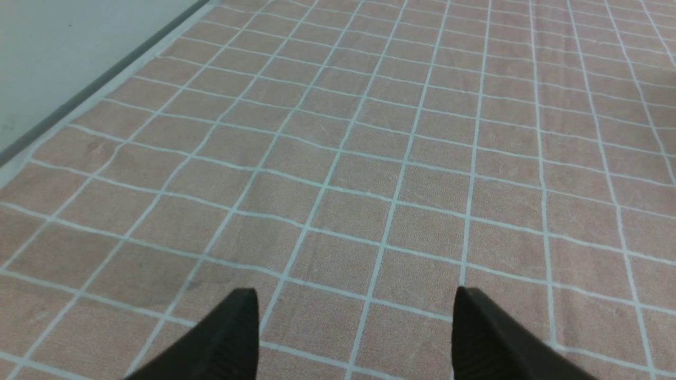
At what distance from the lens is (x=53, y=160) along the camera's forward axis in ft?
1.03

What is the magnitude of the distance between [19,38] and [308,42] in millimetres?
235

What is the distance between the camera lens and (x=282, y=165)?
0.33 meters

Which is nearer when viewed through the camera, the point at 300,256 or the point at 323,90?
the point at 300,256

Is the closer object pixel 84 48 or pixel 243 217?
pixel 243 217

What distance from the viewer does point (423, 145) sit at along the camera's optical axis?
356mm

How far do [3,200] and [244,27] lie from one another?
27.6cm

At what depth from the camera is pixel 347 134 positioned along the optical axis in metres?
0.36

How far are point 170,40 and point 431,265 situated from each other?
32.8 cm

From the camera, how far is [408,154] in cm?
34.7

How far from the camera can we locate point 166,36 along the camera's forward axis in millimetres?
450

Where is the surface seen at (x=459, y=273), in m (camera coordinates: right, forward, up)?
(0.067, 0.271, -0.044)

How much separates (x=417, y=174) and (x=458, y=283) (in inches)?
3.62

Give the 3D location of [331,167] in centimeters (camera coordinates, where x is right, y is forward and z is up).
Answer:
(-0.7, 32.9, 2.0)

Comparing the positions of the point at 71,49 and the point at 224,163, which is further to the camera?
the point at 71,49

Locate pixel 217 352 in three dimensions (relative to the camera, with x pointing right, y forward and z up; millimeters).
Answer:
(-21, 83, -27)

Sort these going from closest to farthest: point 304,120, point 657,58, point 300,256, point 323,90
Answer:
point 300,256 < point 304,120 < point 323,90 < point 657,58

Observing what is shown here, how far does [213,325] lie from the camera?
0.09m

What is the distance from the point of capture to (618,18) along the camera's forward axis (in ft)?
1.87

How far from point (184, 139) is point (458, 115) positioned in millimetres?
214

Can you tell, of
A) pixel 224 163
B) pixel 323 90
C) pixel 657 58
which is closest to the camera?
pixel 224 163

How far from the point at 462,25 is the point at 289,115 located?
25.8 cm

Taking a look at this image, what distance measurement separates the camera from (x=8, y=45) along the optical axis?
0.33 metres
